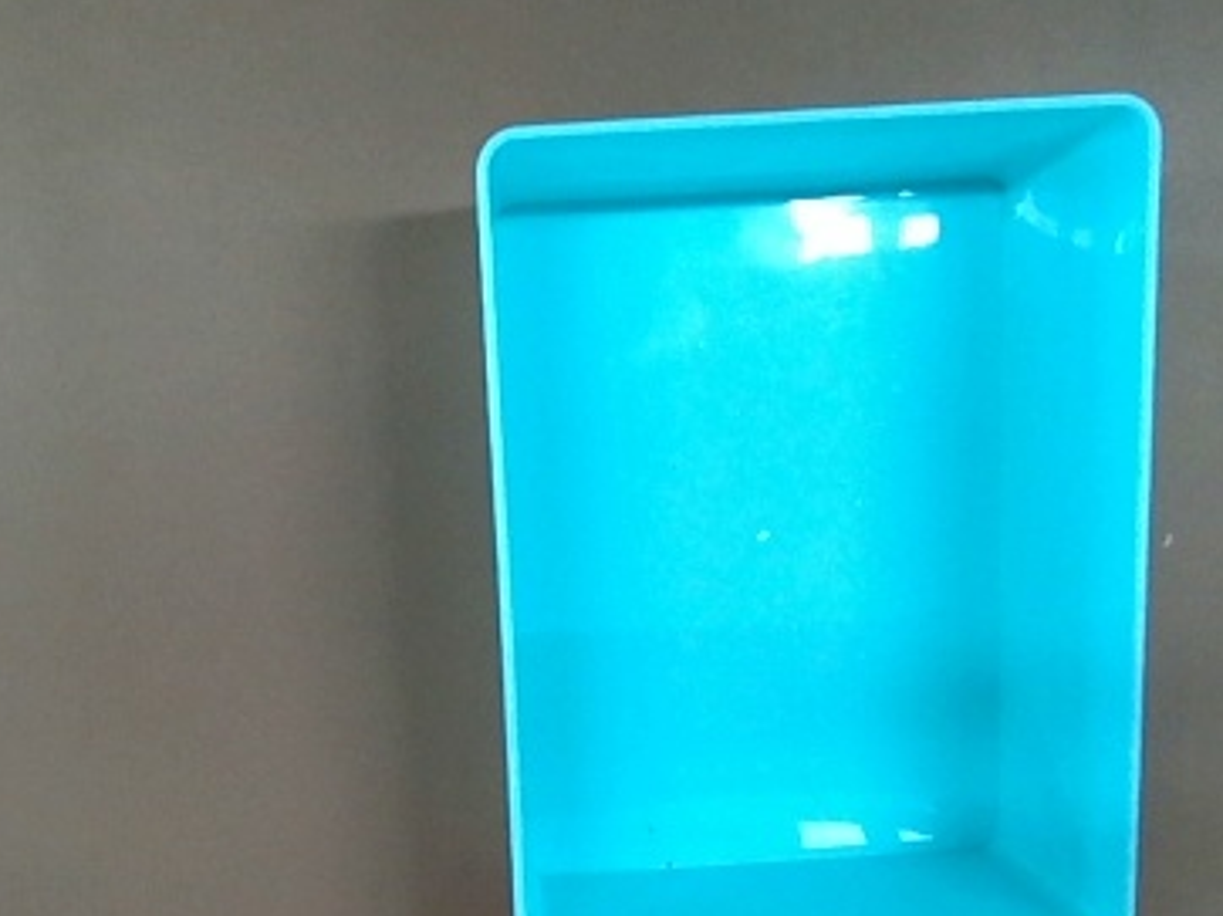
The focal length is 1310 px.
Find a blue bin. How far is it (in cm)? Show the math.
Pixel: (819, 363)
Endpoints: (500, 561), (1141, 528)
Span in pixels = √((1141 − 500)² + (561 − 528)²) = 642 px
Physical span ≈ 25.1 cm
Depth = focal length × physical span / span in pixels = 1310 × 25.1 / 642 = 51.2 cm
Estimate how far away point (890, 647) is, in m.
0.582
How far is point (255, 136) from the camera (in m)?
0.547
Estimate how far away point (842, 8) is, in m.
0.543
